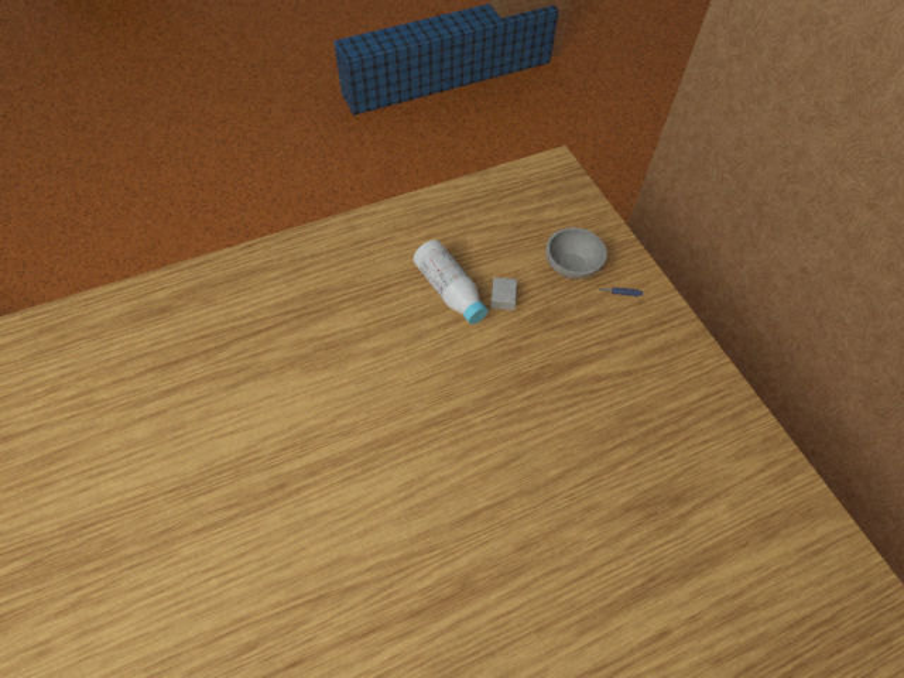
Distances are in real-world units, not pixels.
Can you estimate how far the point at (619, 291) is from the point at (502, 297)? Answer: ~16.6 centimetres
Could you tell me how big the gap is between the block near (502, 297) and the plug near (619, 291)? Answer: ~11.7 centimetres
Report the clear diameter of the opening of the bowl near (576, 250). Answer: ~7.6 centimetres
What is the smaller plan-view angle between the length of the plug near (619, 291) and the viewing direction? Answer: ~85 degrees
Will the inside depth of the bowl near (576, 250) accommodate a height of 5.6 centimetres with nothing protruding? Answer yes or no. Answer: no
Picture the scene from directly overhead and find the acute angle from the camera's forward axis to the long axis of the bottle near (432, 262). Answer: ~35 degrees
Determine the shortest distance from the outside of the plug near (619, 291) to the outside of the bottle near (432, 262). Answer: ~16.7 centimetres
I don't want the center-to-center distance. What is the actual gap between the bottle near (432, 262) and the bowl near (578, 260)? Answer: ~11.1 centimetres
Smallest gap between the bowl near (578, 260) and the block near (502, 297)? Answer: ~5.2 centimetres
